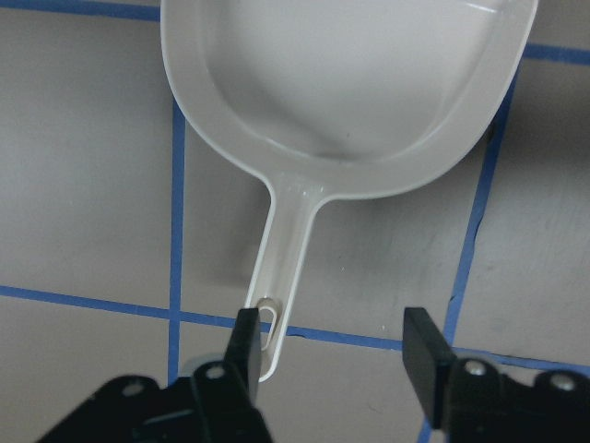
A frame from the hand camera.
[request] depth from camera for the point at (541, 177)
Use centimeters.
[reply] approx. 32.6 centimeters
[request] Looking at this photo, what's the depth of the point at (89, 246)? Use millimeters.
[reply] approx. 365 millimeters
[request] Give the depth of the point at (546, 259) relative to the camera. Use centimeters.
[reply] approx. 34.4 centimeters
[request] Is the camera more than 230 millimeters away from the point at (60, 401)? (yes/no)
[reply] yes
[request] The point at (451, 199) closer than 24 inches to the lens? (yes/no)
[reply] yes
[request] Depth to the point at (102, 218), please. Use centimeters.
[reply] approx. 35.7 centimeters
